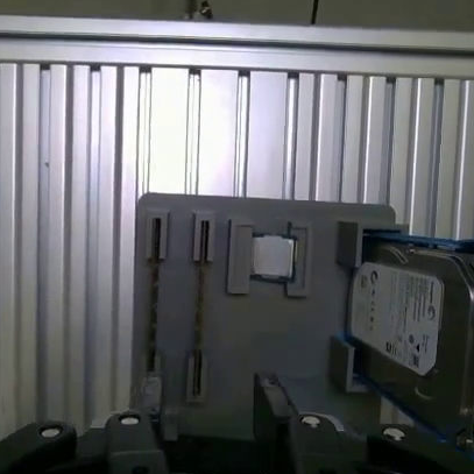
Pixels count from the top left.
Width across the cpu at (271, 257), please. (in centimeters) 3.1 cm
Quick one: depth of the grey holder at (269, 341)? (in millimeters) 370 mm
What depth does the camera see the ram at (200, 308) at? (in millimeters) 365 mm
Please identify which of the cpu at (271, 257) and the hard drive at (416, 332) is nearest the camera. the hard drive
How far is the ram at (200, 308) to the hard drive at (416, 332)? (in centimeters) 15.5 cm
